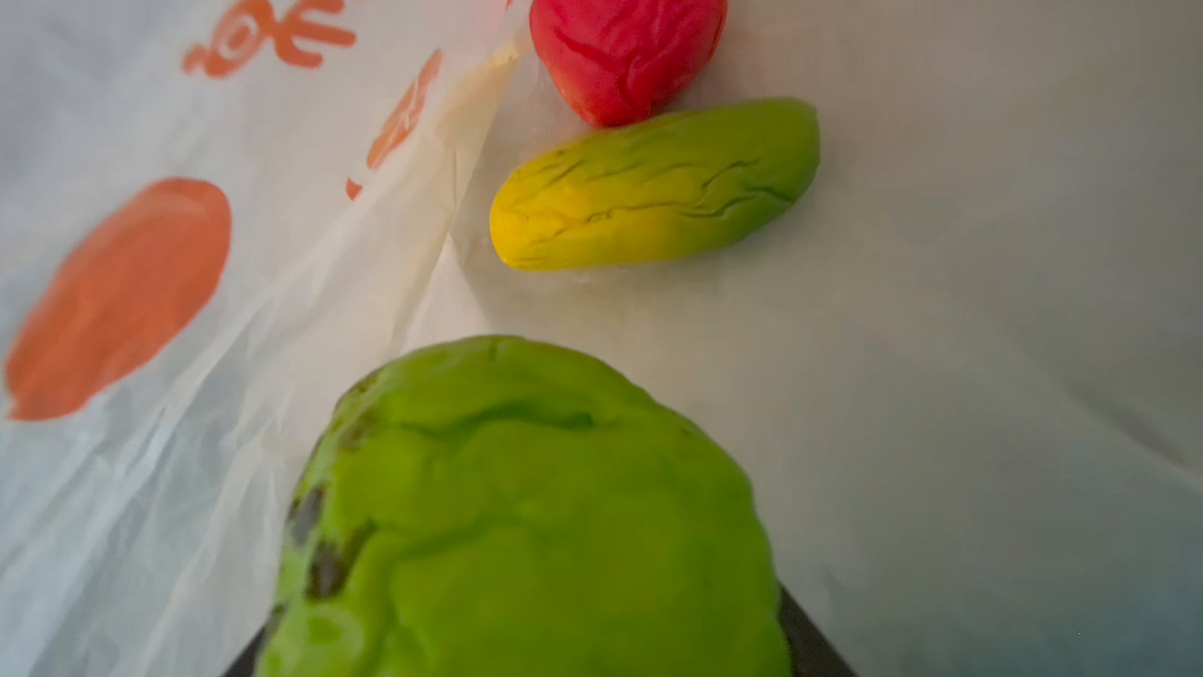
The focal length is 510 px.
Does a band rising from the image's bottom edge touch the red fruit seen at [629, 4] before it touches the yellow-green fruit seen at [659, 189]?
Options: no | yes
no
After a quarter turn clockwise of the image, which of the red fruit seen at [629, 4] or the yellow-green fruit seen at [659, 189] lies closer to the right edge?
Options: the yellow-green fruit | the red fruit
the red fruit
